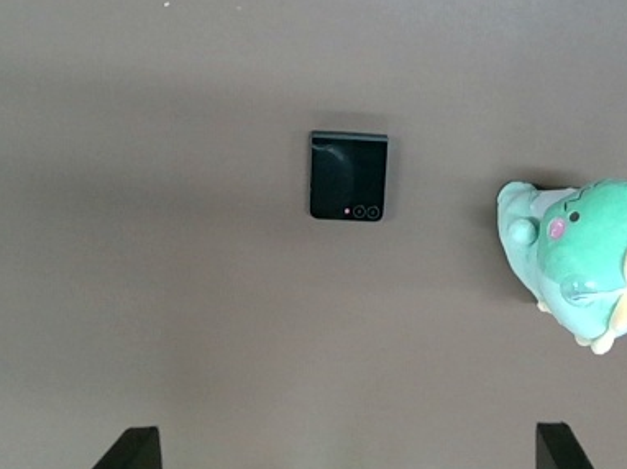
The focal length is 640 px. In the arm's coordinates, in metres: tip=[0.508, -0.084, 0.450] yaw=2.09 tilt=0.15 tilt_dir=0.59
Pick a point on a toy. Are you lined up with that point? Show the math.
Toy: at (590, 248)
Spot straight below the gripper: (369, 143)
Gap right in the image ≈ 0.161 m
Gap up in the image ≈ -0.053 m
Image right, in the arm's axes = (cos(yaw), sin(yaw)) = (cos(2.09), sin(2.09)) = (-0.496, 0.868)
Image up, in the arm's axes = (-sin(yaw), cos(yaw)) = (-0.868, -0.496)
Move = gap right × image right + gap up × image up = 0.161 × (-0.496, 0.868) + (-0.053) × (-0.868, -0.496) = (-0.034, 0.166) m
Target = tip + move = (0.508, -0.084) + (-0.034, 0.166) = (0.474, 0.082) m
Length of the move = √((-0.034)² + 0.166²) = 0.169 m
Lined up (within 0.02 m)? 0.169 ≥ 0.02, so no
